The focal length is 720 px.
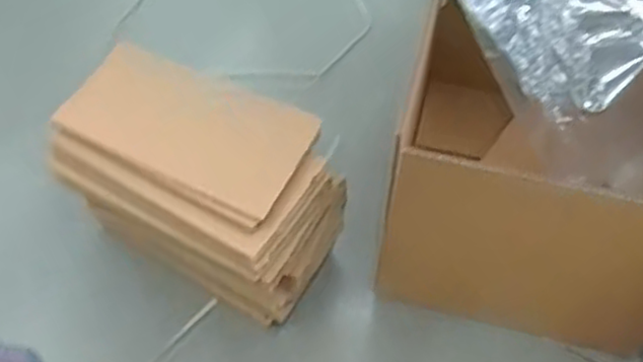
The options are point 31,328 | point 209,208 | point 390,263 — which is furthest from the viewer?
point 31,328

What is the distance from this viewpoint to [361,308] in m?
0.889

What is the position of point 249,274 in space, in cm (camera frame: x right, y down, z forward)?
(-7.4, 9.7, 74.4)

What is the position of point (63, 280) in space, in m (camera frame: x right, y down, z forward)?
(-0.518, 0.200, 1.432)

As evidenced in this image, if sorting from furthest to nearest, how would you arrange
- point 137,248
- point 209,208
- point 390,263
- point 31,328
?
1. point 31,328
2. point 137,248
3. point 390,263
4. point 209,208

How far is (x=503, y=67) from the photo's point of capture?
84.1cm

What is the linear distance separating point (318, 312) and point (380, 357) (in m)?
0.099

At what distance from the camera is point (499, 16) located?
81.4cm

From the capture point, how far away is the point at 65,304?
139.4cm

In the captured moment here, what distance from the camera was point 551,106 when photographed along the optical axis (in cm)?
82.9

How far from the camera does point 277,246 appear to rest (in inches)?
29.51

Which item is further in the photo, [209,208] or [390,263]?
[390,263]

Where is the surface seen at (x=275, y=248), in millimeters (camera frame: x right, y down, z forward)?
(-48, 71, 747)

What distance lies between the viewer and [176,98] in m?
0.819

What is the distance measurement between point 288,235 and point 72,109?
29.5 cm

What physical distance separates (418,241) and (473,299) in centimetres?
9.7

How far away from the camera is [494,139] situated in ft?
3.341

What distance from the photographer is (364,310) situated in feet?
2.916

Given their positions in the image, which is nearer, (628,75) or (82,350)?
(628,75)

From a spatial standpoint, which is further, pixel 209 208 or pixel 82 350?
pixel 82 350

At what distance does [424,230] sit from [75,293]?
87.8 centimetres

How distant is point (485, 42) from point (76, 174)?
0.486 metres

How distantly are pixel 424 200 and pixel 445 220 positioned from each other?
0.034 m
